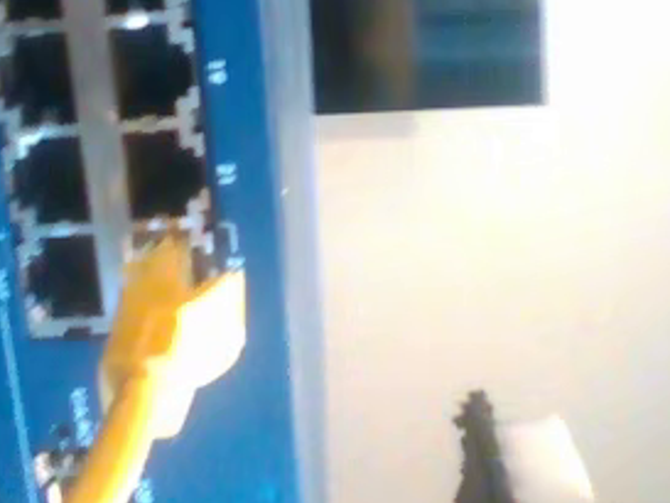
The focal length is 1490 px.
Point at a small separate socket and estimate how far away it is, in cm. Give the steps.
Location: (153, 69)
Opposite edges: (149, 28), (159, 114)
Apparent size = √((159 − 149)² + (114 − 28)²) = 87 px
True size ≈ 1.1 cm
Depth = focal length × true size ÷ apparent size = 1490 × 1.1 ÷ 87 = 18.8 cm
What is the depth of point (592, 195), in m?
2.529
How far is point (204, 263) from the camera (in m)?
0.196
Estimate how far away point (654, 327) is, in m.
2.586
